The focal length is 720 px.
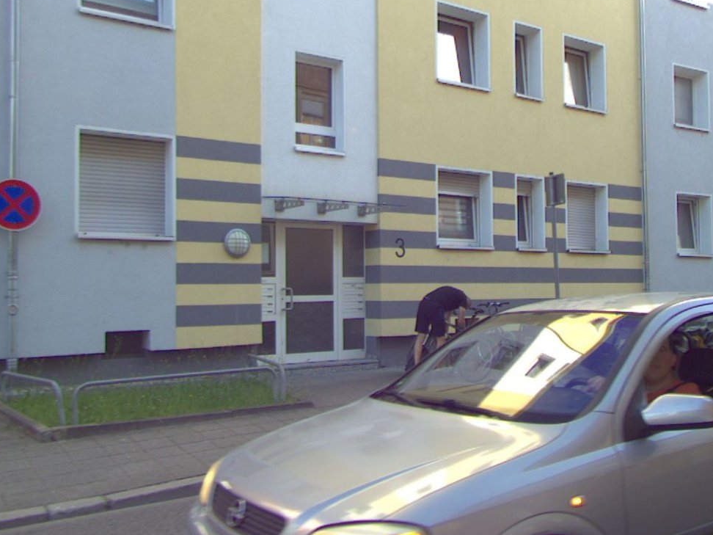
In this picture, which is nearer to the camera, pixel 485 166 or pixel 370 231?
pixel 370 231

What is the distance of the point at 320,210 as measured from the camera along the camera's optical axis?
36.5 ft

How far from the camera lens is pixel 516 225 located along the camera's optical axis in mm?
14099

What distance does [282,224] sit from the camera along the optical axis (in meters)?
12.7

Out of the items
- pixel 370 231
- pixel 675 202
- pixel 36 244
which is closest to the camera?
pixel 36 244

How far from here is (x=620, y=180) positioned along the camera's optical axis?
15.0m

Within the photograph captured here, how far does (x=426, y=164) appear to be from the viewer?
12.2 metres

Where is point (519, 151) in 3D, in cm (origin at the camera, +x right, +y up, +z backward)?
(306, 209, -1343)

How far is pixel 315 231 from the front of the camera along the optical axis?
13174 mm

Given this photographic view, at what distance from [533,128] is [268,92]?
5.52 m

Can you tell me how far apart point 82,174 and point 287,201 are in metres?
2.84

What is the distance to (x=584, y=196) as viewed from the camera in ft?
48.6

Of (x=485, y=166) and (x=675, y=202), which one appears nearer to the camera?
(x=485, y=166)

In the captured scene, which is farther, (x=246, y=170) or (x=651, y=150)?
(x=651, y=150)

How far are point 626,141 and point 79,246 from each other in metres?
11.2

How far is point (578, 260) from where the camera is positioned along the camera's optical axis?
561 inches

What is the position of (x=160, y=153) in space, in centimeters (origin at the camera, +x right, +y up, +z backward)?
(-269, 152, -998)

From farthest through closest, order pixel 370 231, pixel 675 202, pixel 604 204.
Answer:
pixel 675 202
pixel 604 204
pixel 370 231

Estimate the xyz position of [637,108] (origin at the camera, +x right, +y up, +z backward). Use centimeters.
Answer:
(600, 325, -1528)

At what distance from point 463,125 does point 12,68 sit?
7.21 meters

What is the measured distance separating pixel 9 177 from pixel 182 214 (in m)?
2.16

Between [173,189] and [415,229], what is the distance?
13.6 feet

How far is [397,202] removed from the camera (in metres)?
11.8
